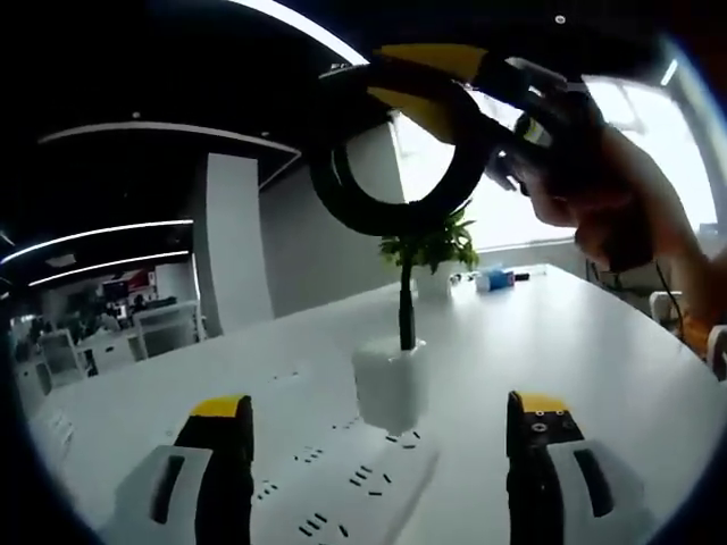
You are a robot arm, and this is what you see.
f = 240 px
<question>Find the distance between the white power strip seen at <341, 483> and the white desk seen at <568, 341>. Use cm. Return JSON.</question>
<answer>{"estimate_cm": 34.7}</answer>
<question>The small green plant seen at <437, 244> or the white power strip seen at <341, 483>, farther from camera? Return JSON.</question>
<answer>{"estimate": "small green plant"}</answer>
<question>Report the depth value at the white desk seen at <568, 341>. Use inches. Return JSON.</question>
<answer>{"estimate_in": 10.4}</answer>
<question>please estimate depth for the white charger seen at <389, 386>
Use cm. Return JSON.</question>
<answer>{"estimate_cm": 11.9}</answer>
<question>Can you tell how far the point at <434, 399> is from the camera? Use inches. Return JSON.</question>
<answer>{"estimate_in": 9.1}</answer>
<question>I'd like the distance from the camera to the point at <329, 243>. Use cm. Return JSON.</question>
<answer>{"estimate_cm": 260.7}</answer>
